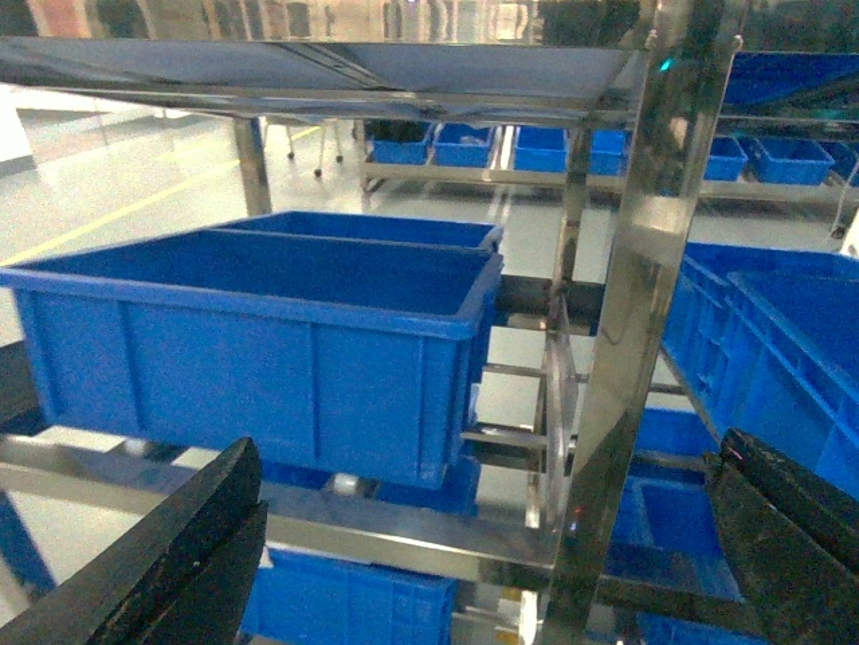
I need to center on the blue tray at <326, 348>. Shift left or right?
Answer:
left
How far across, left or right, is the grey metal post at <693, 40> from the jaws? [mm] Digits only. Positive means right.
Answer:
+106
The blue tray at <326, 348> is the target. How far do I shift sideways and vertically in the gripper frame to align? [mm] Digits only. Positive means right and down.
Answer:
[-108, +181]
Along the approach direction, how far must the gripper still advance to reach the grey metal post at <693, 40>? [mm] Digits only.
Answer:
204
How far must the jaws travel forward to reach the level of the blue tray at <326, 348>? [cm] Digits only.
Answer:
33.1
